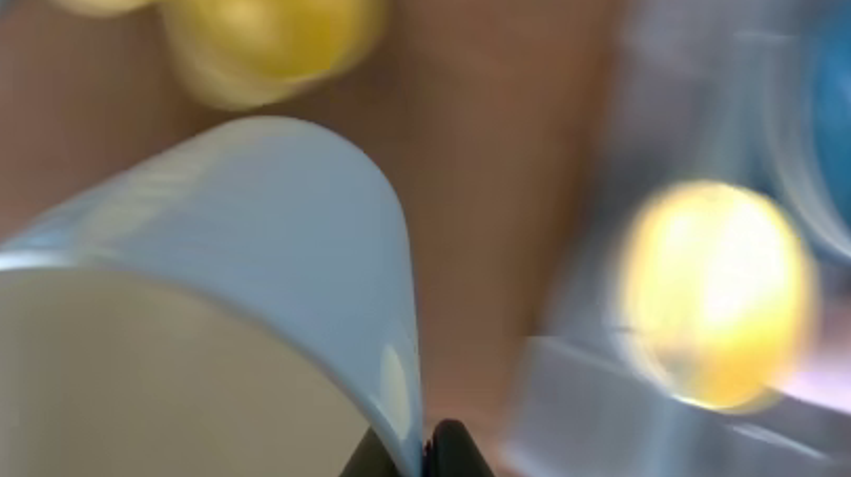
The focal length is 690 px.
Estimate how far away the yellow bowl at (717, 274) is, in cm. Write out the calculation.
Real span: about 12.0 cm
Edges: (673, 393), (756, 193)
Span in the image = sqrt((756 - 673)^2 + (393 - 193)^2) = 217 px
Depth = focal length * real span / span in the image = 690 * 12.0 / 217 = 38.2 cm
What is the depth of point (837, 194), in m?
0.455
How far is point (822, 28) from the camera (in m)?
0.412
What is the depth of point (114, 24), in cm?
32.9
